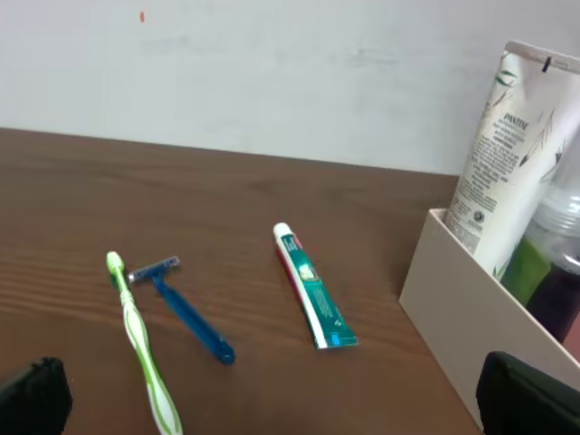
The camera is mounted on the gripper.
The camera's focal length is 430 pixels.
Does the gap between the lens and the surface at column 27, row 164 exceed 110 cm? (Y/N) N.
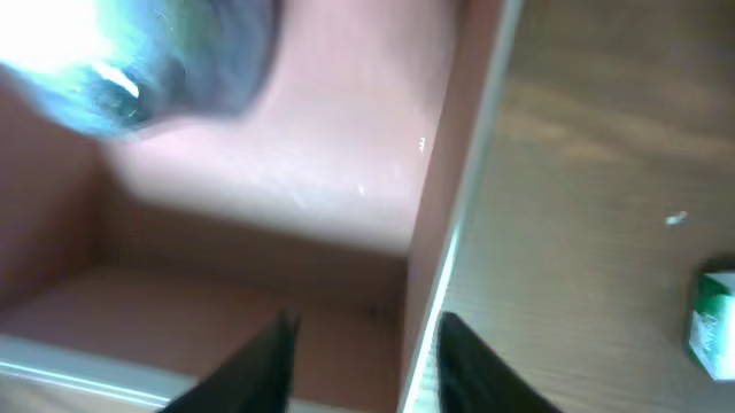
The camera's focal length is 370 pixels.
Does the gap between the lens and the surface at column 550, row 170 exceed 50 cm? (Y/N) N.
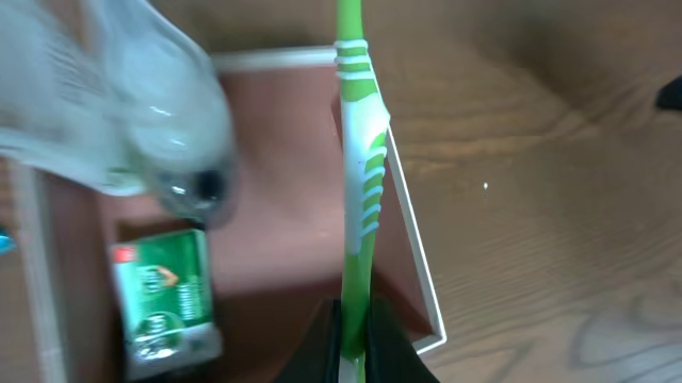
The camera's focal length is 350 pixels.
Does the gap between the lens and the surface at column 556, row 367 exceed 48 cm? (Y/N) N.
